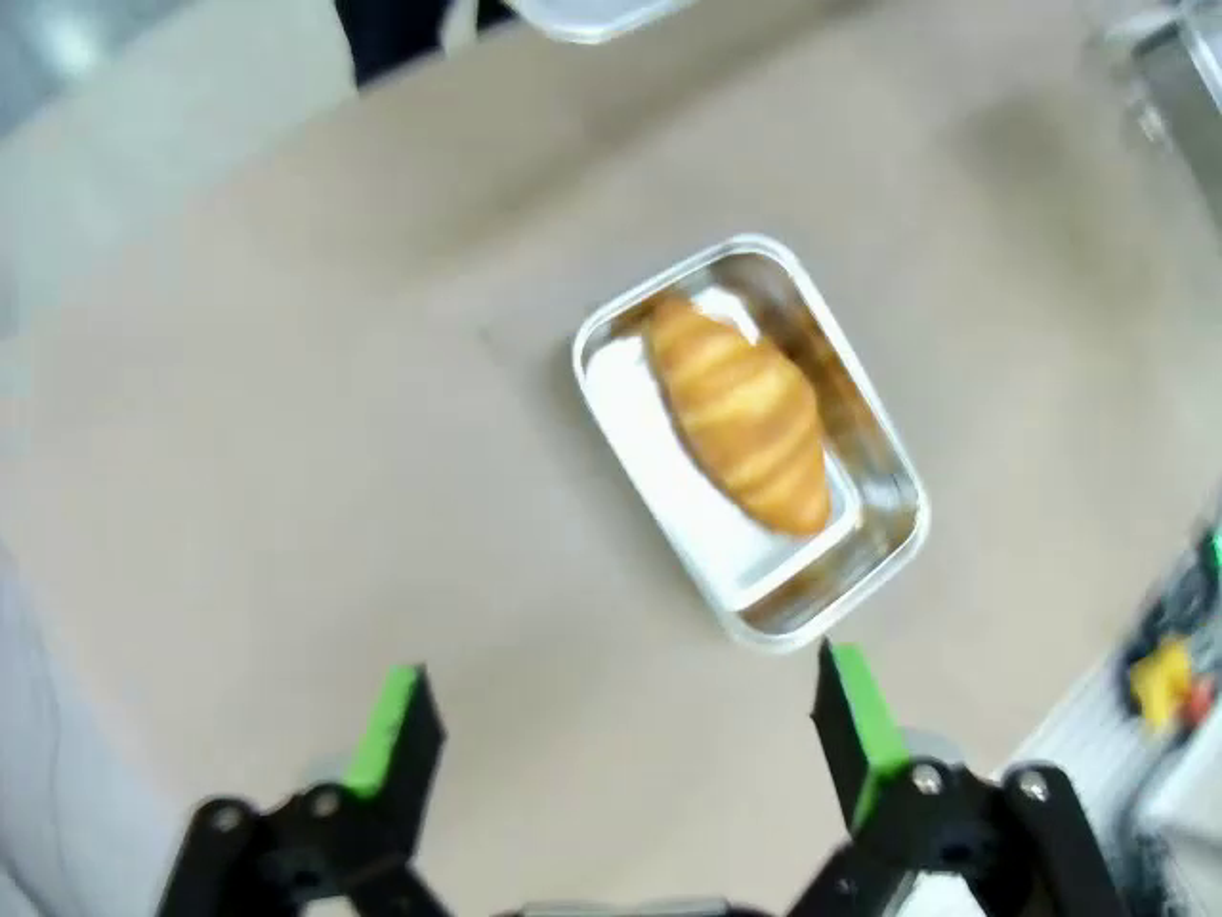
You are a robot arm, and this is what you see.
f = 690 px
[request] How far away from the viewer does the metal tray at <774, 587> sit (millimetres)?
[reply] Approx. 376mm
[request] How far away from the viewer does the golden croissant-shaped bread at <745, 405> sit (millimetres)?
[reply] Approx. 340mm
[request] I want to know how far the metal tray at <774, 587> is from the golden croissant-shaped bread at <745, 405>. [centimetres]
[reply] Approx. 10.6cm
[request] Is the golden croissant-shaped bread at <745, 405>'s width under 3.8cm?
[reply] No
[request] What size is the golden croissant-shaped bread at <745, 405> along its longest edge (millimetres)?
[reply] Approx. 134mm
